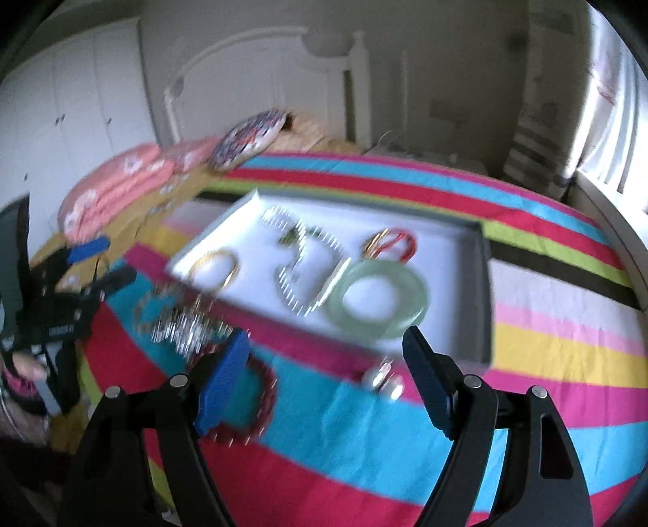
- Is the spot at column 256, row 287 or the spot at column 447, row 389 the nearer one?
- The spot at column 447, row 389
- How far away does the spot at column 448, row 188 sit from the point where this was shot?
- 0.358 m
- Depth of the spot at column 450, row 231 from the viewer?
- 0.248 m
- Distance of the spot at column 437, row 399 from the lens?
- 0.070 m
